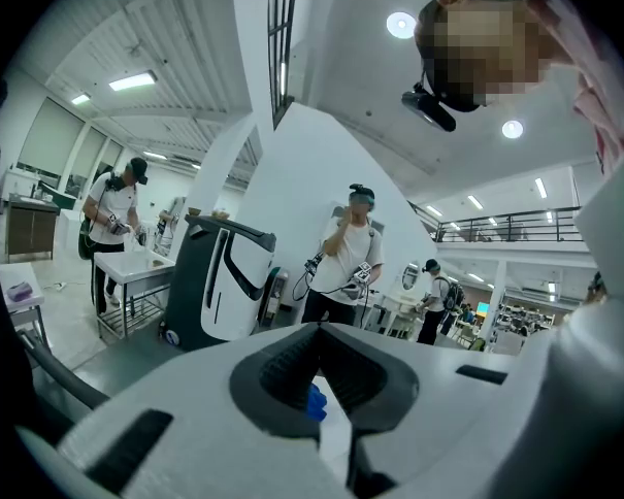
The depth of the point at column 293, row 184 is 2.30 m.
From where the picture was taken, the point at column 449, row 180 is about 4.75 m away.
Of the point at column 363, row 152 and the point at column 404, row 188, the lower depth value goes to the point at column 363, row 152.
